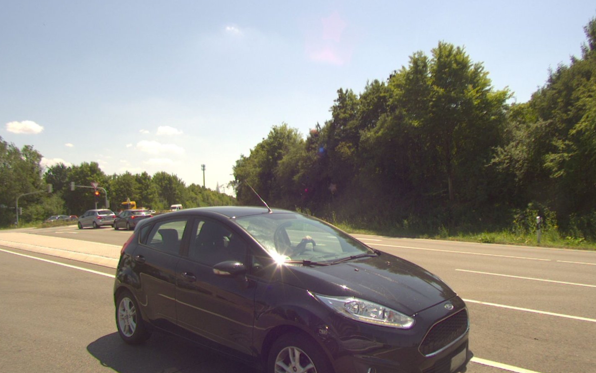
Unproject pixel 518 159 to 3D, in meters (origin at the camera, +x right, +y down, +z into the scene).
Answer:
(11.51, -1.38, 21.84)

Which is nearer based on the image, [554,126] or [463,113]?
[554,126]

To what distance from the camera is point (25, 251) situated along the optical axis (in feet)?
51.5

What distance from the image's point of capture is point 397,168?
29525 mm

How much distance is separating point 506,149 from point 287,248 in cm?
2258

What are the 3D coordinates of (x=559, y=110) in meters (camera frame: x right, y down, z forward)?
(13.42, -3.77, 21.53)

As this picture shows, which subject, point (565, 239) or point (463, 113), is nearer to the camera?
point (565, 239)

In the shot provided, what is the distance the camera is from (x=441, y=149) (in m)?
28.2

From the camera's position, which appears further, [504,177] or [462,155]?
[462,155]

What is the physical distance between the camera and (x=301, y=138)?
5038 cm

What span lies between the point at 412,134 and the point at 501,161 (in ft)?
17.0

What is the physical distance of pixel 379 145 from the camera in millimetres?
27777

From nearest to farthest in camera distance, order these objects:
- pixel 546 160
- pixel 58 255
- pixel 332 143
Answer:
pixel 58 255
pixel 546 160
pixel 332 143

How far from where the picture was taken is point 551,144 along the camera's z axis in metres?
20.8

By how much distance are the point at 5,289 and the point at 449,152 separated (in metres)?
23.6

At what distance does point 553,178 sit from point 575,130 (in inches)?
91.3

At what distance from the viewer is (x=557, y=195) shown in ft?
71.0

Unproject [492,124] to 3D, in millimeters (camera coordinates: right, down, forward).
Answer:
(11580, -3535, 24946)

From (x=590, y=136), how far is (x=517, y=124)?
8.39 m

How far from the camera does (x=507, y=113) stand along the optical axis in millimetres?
24209

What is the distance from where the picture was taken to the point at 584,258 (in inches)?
498

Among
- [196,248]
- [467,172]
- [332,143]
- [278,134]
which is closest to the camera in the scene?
[196,248]

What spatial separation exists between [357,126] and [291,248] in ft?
96.1
